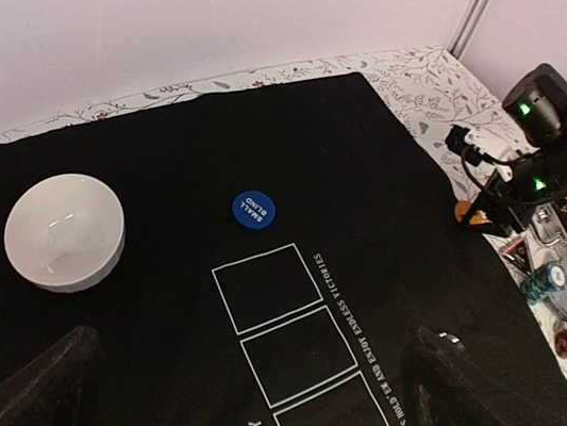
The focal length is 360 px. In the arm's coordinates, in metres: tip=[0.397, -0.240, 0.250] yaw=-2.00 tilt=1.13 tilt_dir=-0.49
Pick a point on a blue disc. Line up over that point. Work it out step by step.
Blue disc: at (253, 207)
Going straight down, the gripper lands at: (214, 395)
Error right in the image ~ 0.035 m
Error up in the image ~ 0.203 m
Image right, in the arm's axes = (cos(yaw), sin(yaw)) = (cos(-2.00), sin(-2.00)) = (-0.416, -0.909)
Image up, in the arm's axes = (-sin(yaw), cos(yaw)) = (0.909, -0.416)
Move = error right * image right + error up * image up = 0.035 * (-0.416, -0.909) + 0.203 * (0.909, -0.416) = (0.170, -0.116) m
New position = tip + move = (0.397, -0.240) + (0.170, -0.116) = (0.567, -0.356) m
Length of the move = sqrt(0.170**2 + (-0.116)**2) = 0.206 m
Lined up to begin with (within 0.02 m)? 0.206 >= 0.02, so no
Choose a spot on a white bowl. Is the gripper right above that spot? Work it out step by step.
White bowl: at (64, 233)
Going straight down, the gripper lands at: (214, 395)
Error right in the image ~ -0.163 m
Error up in the image ~ 0.139 m
Image right, in the arm's axes = (cos(yaw), sin(yaw)) = (cos(-2.00), sin(-2.00)) = (-0.416, -0.909)
Image up, in the arm's axes = (-sin(yaw), cos(yaw)) = (0.909, -0.416)
Move = error right * image right + error up * image up = -0.163 * (-0.416, -0.909) + 0.139 * (0.909, -0.416) = (0.194, 0.090) m
New position = tip + move = (0.397, -0.240) + (0.194, 0.090) = (0.591, -0.150) m
Length of the move = sqrt(0.194**2 + 0.090**2) = 0.214 m
Lined up (within 0.02 m)? 0.214 >= 0.02, so no
